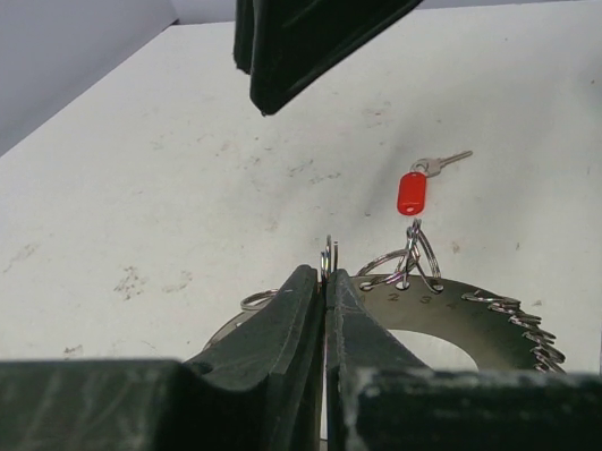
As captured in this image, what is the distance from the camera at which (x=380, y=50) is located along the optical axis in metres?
0.609

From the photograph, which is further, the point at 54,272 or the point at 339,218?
the point at 54,272

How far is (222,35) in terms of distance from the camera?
77.9 cm

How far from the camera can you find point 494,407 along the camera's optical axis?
0.031 m

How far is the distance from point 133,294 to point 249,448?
0.378m

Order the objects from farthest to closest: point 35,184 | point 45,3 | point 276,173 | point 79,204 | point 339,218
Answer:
point 45,3
point 35,184
point 79,204
point 276,173
point 339,218

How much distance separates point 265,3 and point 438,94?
1.159 ft

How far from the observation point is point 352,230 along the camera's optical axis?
390 millimetres

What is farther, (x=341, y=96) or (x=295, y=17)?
(x=341, y=96)

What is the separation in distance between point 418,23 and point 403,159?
29.4 cm

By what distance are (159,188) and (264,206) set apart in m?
0.131

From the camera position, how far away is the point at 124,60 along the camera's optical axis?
80.8 centimetres

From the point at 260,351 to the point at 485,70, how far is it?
0.509 m

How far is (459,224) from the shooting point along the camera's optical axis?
364 millimetres

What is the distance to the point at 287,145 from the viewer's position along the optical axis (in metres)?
0.505

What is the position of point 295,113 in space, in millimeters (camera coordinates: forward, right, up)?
(547, -5, 124)

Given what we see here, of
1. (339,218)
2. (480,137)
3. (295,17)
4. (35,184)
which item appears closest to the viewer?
(295,17)

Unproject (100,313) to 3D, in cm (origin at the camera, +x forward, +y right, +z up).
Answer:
(40.2, -15.8, -7.0)

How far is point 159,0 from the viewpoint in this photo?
900 millimetres

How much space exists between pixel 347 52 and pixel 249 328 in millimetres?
143

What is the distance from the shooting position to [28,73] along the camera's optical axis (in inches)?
28.44

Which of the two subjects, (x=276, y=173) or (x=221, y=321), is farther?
(x=276, y=173)

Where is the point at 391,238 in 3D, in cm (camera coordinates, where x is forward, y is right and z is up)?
(37.3, 7.0, -1.0)
